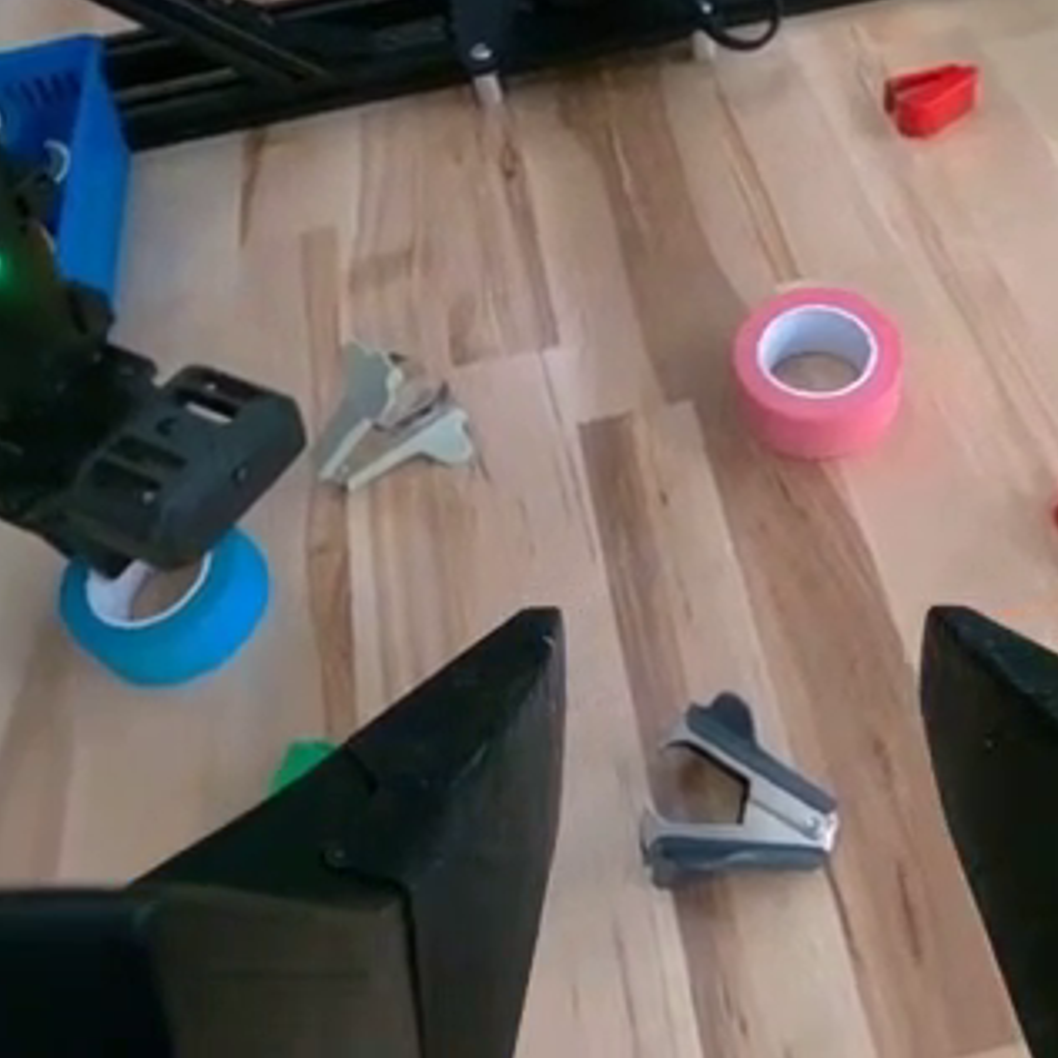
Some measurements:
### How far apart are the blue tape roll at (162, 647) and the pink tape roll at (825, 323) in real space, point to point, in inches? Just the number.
10.1

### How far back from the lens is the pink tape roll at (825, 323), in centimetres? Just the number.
40.3

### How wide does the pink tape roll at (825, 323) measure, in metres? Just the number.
0.056

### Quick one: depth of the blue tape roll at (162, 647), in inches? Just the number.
13.9

